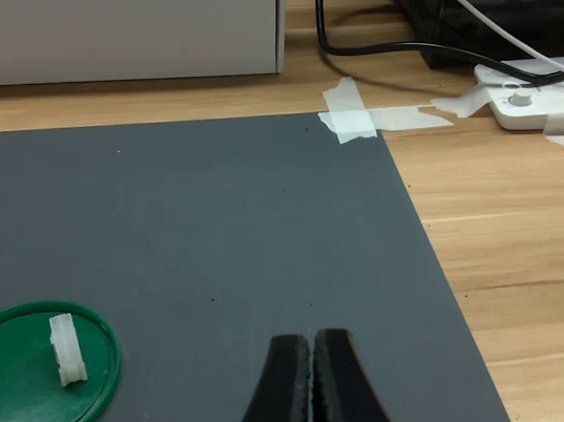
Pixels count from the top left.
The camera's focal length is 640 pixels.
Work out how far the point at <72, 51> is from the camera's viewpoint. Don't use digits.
five hundred four millimetres
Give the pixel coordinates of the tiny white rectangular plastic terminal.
<67, 349>
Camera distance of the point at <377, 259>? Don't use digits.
three hundred sixty-nine millimetres
